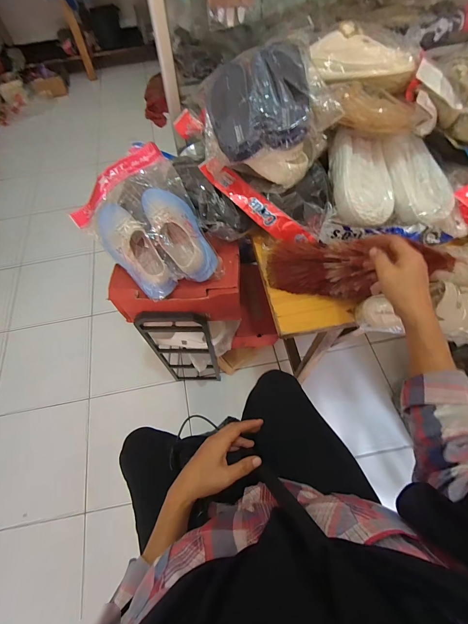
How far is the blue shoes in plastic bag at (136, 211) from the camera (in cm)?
63.6
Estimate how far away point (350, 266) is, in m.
0.508
